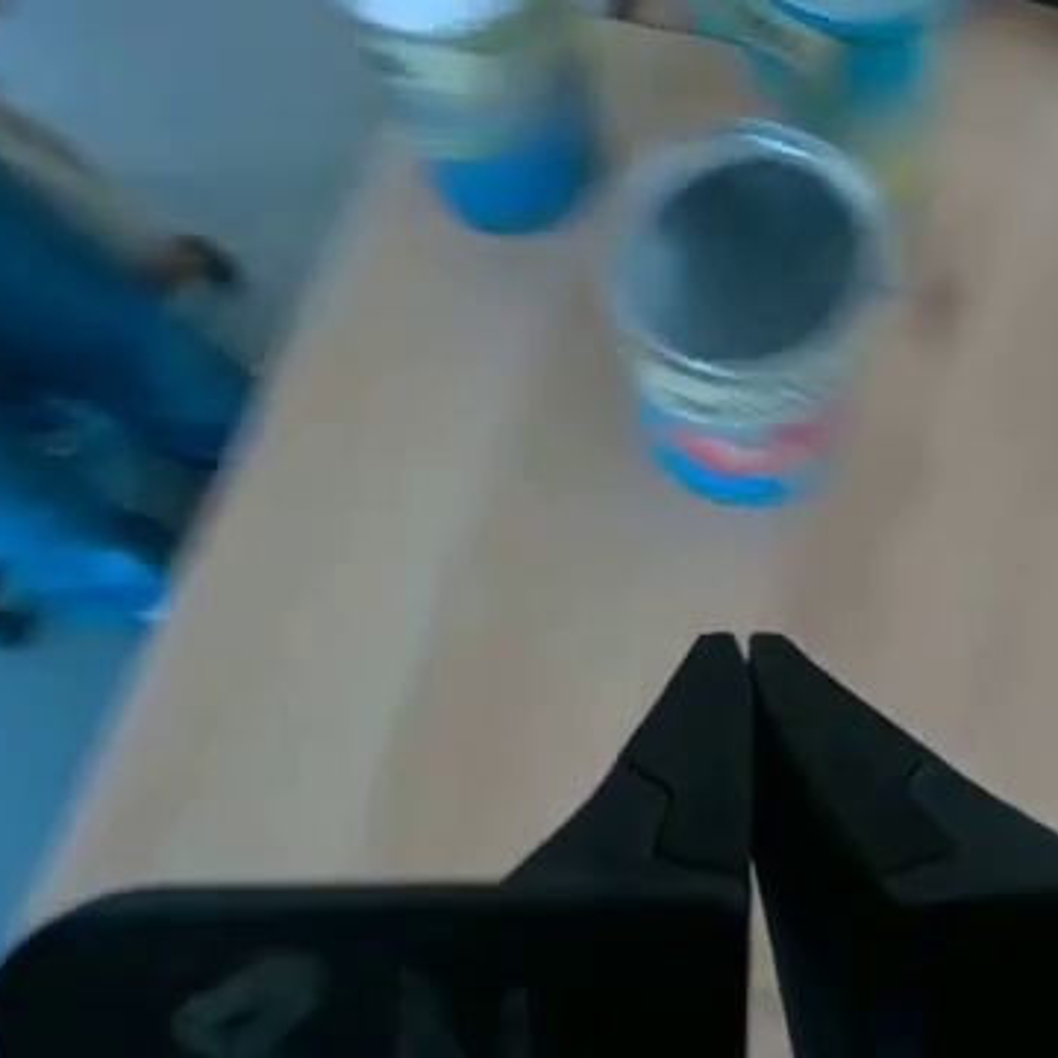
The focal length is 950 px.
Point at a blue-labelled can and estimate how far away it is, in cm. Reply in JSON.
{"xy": [474, 57], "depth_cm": 26.0}
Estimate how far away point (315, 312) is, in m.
0.340
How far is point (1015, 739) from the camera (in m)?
0.414
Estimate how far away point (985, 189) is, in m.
0.493
